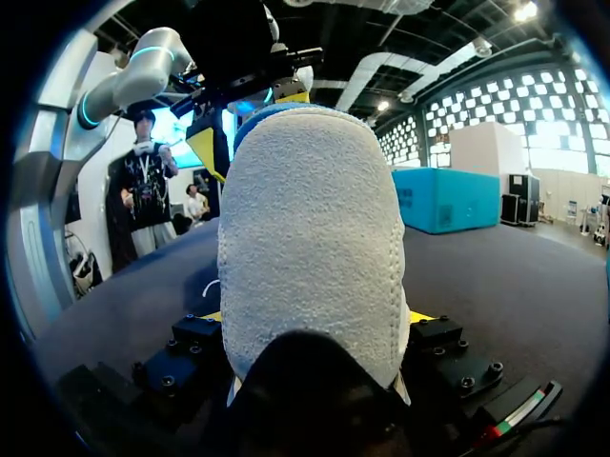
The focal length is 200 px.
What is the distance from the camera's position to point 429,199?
0.375 m

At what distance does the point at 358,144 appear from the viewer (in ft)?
0.194

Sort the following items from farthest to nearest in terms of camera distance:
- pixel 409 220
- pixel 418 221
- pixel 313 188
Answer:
pixel 409 220
pixel 418 221
pixel 313 188

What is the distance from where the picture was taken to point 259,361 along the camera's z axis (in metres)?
0.046

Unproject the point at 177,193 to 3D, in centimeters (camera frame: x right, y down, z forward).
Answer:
(-276.3, -79.6, 319.1)

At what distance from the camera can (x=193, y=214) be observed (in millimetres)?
3407

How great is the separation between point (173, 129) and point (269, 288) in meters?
2.089

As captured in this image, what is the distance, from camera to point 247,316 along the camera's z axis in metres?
0.051

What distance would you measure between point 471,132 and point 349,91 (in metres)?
4.005

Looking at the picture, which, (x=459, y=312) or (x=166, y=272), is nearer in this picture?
(x=459, y=312)

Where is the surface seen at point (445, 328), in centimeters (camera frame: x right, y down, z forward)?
(5.3, 3.9, 6.4)

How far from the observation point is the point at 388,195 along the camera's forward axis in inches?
2.36

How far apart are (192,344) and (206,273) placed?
0.715 feet

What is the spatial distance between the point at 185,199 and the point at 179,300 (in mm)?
4038

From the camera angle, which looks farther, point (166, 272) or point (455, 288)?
point (166, 272)

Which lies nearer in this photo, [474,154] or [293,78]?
[293,78]

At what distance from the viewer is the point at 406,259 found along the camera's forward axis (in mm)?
269

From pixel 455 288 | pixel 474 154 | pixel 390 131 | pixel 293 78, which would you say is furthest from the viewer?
pixel 390 131

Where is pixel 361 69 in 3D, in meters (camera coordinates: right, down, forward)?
(1.208, -4.597, 4.080)

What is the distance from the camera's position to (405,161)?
632.6 cm

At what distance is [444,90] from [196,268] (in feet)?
23.805

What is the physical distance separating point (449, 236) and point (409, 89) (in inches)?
274.01

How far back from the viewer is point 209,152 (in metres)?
0.115
